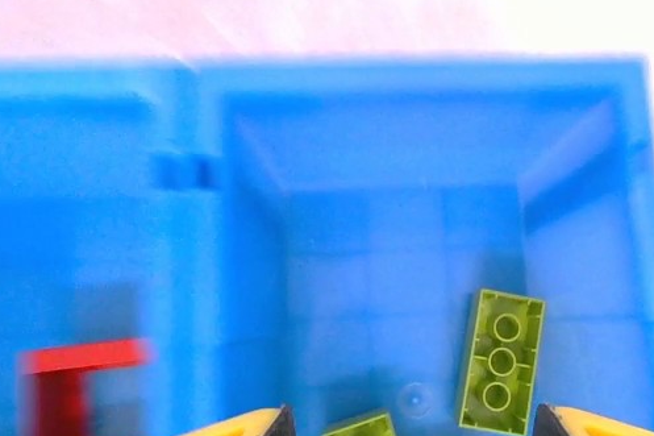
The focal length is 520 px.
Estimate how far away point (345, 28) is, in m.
0.289
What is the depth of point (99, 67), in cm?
16.1
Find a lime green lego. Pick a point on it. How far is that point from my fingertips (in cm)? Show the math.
Where the fingertips would meet: pixel (414, 435), depth ≈ 9.3 cm
Lime green lego: pixel (507, 323), depth ≈ 25.0 cm
Ahead = object depth − fingertip depth = 25.0 − 9.3 = 15.7 cm
Right of the fingertips ≈ 4.7 cm
Down from the fingertips ≈ 0.5 cm
Straight-line distance = √(ahead² + right² + down²) = √(15.7² + 4.7² + 0.5²) = 16.4 cm
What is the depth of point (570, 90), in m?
0.174
